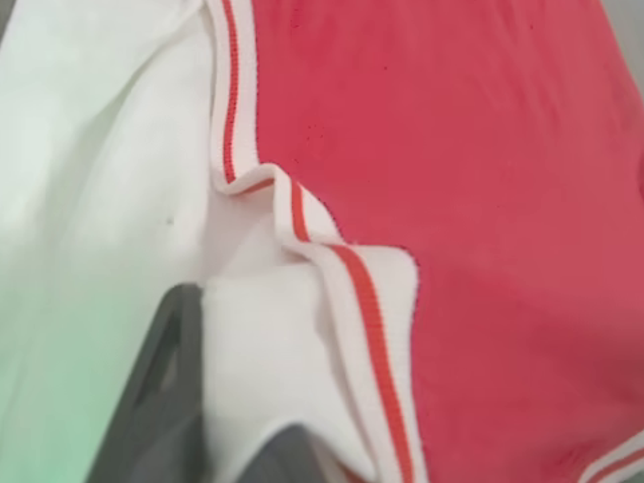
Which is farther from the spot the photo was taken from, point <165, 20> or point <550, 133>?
point <550, 133>
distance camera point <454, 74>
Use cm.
24.2
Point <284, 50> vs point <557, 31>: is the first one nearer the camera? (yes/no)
yes
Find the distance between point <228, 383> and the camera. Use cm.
8.0
